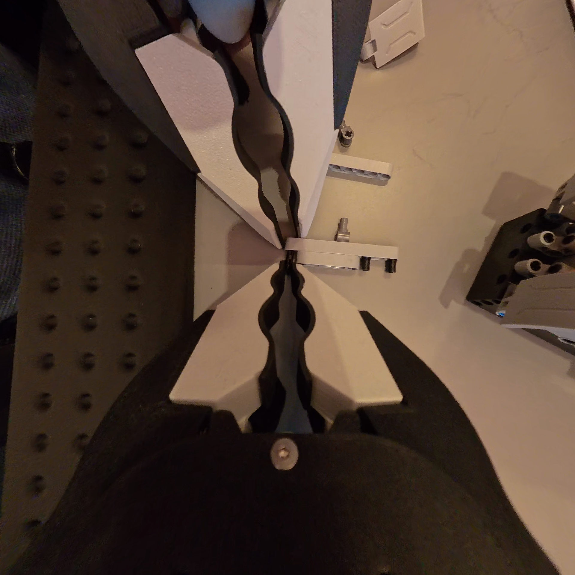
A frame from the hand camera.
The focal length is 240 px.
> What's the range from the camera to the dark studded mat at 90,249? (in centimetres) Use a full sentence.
From the viewpoint of this photo, the dark studded mat at 90,249 is 14.0 centimetres away.
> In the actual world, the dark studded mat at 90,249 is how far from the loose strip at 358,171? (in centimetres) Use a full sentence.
The real-world distance between the dark studded mat at 90,249 and the loose strip at 358,171 is approximately 17.1 centimetres.
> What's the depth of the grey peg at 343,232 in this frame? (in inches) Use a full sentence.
From where the picture was taken, the grey peg at 343,232 is about 6.0 inches away.
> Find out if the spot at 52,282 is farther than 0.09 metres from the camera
Yes
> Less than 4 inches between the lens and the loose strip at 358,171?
No
